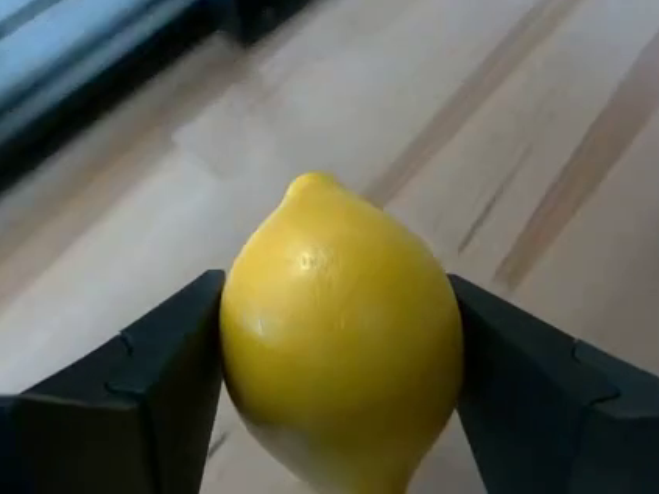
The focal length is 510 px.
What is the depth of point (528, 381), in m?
0.071
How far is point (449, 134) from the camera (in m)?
0.167
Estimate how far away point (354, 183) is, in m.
0.162
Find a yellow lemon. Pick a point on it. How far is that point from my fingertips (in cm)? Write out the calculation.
Where the fingertips would meet: at (334, 306), depth: about 11.0 cm
Yellow lemon: at (343, 335), depth: about 7.8 cm
Ahead = object depth - fingertip depth = 7.8 - 11.0 = -3.2 cm
Right of the fingertips: about -0.1 cm
Down from the fingertips: about -0.1 cm
Distance = sqrt(ahead^2 + right^2 + down^2) = sqrt((-3.2)^2 + (-0.1)^2 + (-0.1)^2) = 3.2 cm
